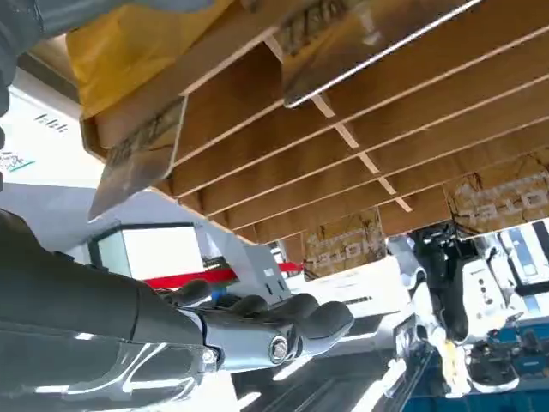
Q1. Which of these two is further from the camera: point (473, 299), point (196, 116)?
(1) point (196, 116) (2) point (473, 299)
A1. 2

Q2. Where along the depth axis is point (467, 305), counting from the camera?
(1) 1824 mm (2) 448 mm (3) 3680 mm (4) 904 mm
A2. 1

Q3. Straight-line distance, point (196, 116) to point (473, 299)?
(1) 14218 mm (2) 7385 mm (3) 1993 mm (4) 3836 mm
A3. 3

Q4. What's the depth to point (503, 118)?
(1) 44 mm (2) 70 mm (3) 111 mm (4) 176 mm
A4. 4

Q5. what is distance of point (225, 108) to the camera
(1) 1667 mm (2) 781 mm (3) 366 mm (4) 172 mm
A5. 4

